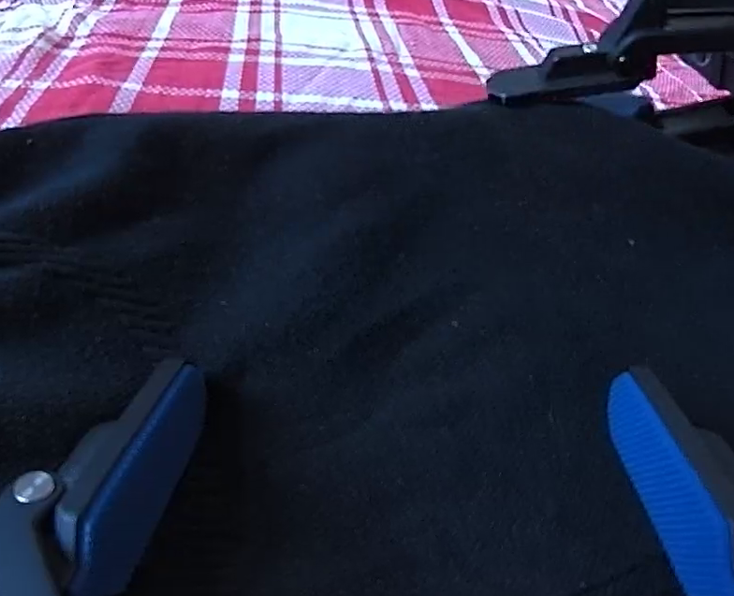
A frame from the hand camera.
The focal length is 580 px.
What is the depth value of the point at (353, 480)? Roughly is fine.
10 centimetres, roughly.

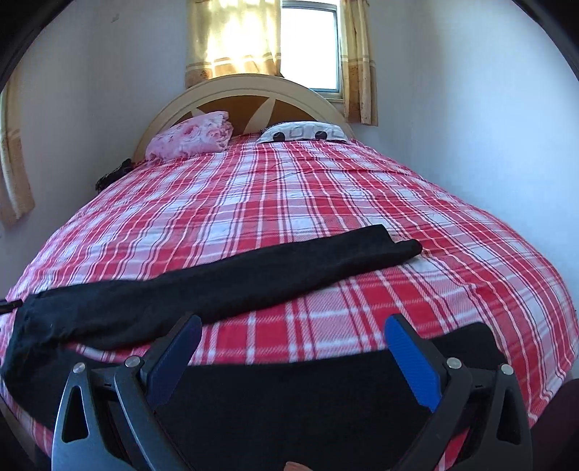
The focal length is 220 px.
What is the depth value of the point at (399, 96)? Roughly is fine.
143 centimetres, roughly.

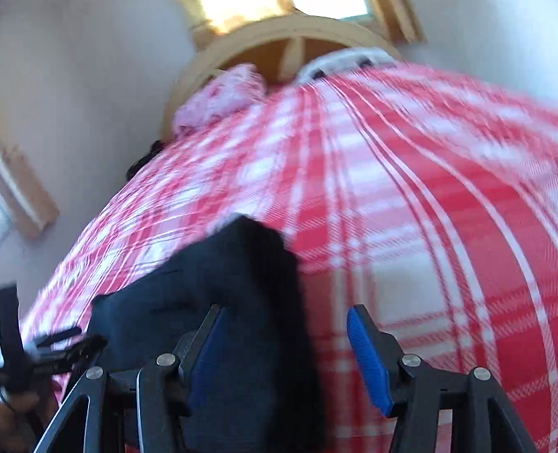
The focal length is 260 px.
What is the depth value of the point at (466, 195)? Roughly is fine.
18 centimetres, roughly.

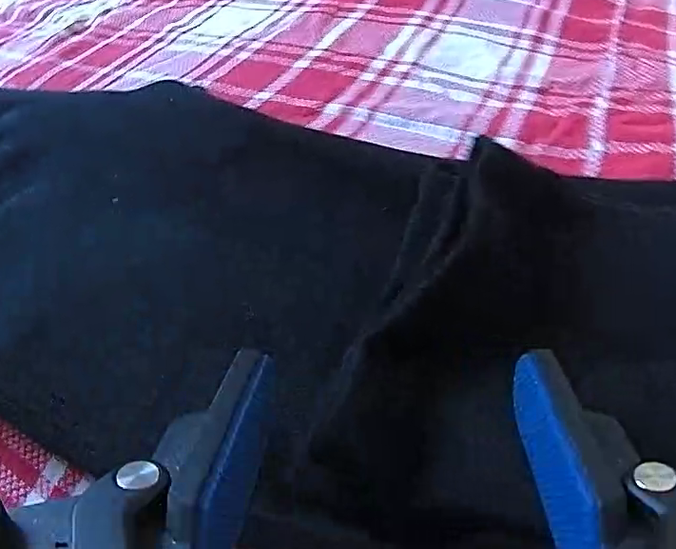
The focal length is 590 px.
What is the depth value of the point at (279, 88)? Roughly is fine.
29 centimetres, roughly.

